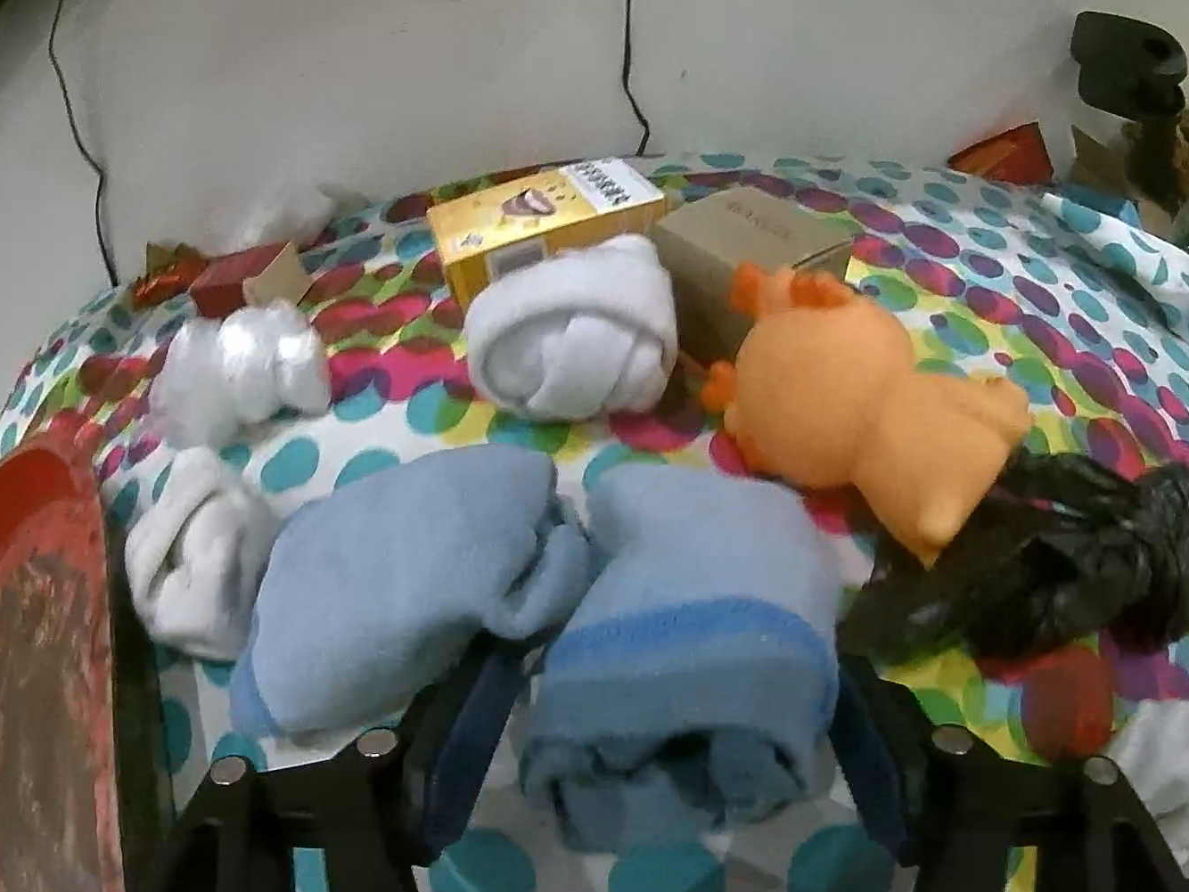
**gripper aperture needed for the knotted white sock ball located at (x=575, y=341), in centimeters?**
About 5.5 cm.

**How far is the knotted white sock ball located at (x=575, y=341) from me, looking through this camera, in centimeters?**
About 12.9 cm.

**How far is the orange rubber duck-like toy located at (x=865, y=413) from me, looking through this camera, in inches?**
About 4.5 in.

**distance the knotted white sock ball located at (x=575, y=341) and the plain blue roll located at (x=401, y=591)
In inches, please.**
About 2.8 in.

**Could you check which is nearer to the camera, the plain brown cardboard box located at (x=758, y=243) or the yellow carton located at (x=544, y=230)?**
The plain brown cardboard box.

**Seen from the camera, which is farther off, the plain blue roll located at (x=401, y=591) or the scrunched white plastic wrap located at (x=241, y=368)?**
The scrunched white plastic wrap.

